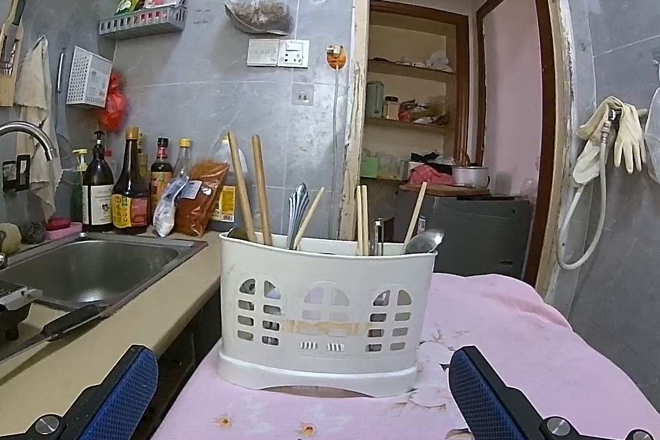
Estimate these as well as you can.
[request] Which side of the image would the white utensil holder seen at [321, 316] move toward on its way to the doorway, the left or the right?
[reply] right
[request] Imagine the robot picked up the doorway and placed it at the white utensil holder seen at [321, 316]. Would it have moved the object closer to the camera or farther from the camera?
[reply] closer
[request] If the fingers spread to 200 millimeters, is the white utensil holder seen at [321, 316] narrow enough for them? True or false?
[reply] true
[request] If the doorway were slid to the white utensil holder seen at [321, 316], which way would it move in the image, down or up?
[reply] down
